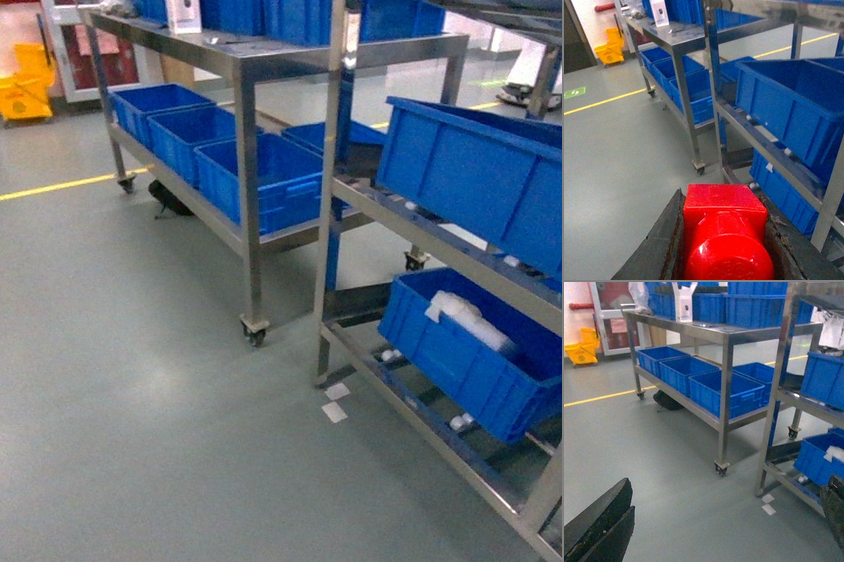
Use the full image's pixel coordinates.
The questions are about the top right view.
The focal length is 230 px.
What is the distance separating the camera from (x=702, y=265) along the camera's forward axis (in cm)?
6.8

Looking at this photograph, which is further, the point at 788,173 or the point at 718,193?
the point at 788,173

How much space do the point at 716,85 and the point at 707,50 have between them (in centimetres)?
14.7

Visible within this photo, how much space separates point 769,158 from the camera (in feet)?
2.436

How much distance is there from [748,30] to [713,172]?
36.00 inches

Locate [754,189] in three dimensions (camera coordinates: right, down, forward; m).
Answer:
(0.252, 0.249, 1.173)

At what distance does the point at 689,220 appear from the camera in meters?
0.084

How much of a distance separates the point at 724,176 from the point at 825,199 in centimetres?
78.9

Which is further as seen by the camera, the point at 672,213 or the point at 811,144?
the point at 811,144

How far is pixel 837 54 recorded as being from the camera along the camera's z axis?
1.197 meters

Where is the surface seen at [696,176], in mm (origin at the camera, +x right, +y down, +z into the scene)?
(-53, 257, 1633)

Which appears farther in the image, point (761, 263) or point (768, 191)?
point (768, 191)

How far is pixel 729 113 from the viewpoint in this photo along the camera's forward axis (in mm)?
953

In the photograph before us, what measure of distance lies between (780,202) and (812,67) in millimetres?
589

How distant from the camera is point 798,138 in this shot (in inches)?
26.91

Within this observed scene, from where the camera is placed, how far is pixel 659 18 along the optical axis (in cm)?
158.6

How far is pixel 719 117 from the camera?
1.096 meters
